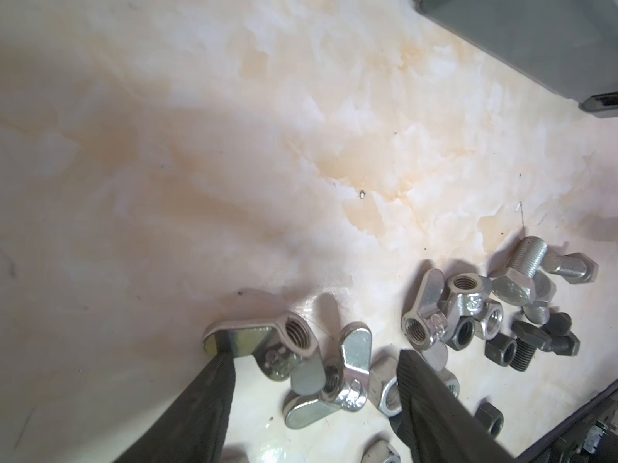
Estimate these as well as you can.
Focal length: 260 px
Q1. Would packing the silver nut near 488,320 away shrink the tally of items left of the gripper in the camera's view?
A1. no

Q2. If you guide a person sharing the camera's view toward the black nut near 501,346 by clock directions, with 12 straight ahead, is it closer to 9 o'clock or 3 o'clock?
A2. 3 o'clock

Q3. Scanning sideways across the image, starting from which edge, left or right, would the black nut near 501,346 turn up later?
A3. left

